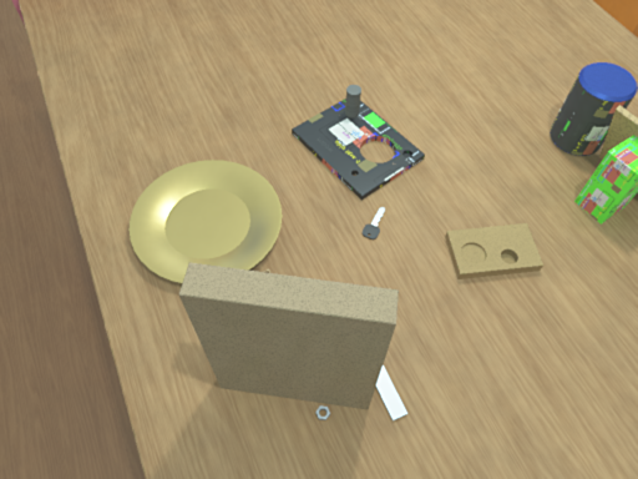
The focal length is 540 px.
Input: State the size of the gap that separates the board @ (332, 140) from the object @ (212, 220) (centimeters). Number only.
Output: 9
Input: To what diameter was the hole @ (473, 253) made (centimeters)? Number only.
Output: 3
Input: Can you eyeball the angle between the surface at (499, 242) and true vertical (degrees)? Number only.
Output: 89
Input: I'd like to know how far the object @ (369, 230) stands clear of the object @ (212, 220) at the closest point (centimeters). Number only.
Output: 10
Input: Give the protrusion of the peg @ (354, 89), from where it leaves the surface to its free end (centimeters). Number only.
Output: 4
